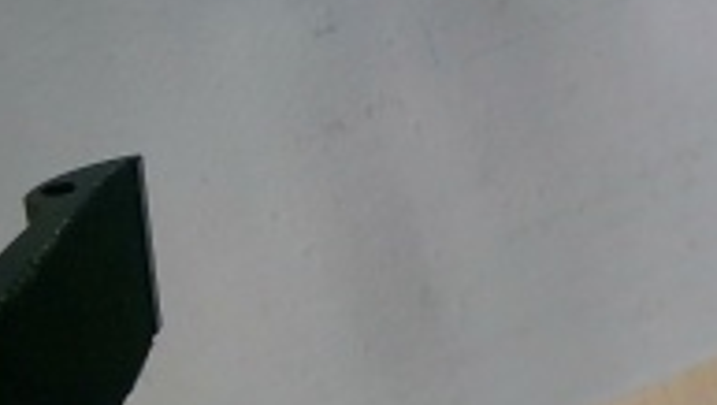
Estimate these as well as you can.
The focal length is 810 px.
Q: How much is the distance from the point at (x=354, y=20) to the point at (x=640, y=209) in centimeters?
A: 10.7 cm
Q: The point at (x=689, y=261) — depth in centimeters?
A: 25.7 cm
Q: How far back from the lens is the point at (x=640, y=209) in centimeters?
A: 25.1 cm
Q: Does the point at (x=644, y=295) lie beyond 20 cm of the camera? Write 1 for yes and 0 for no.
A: 1
